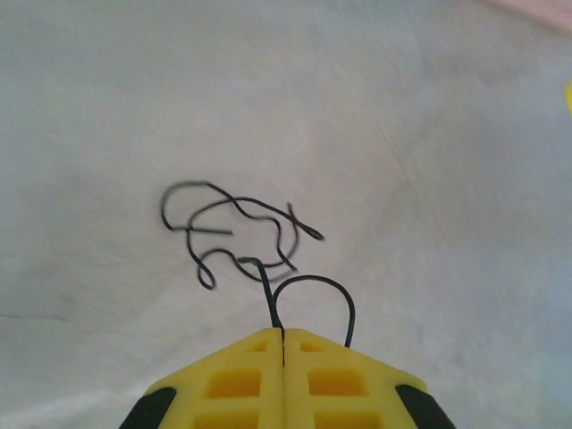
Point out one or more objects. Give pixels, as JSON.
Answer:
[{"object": "thin black cable", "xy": [242, 228]}]

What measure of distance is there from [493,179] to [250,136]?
22.0 centimetres

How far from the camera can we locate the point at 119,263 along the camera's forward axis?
6.06 inches

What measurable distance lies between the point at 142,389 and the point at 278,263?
0.291 ft

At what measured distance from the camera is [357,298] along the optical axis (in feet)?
0.72

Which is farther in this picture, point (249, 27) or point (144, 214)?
point (249, 27)

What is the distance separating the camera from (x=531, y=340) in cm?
32.8

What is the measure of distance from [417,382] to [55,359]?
14.6cm

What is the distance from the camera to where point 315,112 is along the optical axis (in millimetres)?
201

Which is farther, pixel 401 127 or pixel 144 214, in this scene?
pixel 401 127

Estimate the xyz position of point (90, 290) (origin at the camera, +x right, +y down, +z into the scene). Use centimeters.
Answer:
(-8.1, 3.2, 14.9)

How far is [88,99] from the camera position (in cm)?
14.6

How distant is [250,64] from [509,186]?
0.25 metres

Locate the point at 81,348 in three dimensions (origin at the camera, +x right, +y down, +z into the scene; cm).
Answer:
(-8.5, 5.6, 14.8)

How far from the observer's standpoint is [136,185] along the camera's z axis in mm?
156

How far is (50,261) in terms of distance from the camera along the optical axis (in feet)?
0.46

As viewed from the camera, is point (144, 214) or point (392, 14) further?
point (392, 14)

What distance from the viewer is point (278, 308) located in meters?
0.19
